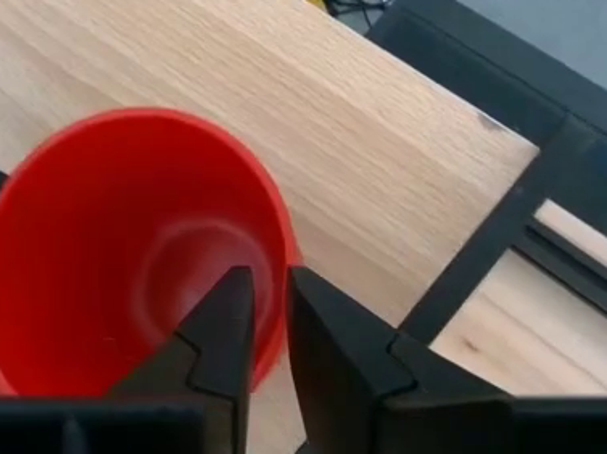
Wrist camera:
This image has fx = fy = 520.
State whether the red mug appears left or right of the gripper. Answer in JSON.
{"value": "left"}
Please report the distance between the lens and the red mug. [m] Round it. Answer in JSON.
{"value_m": 0.16}
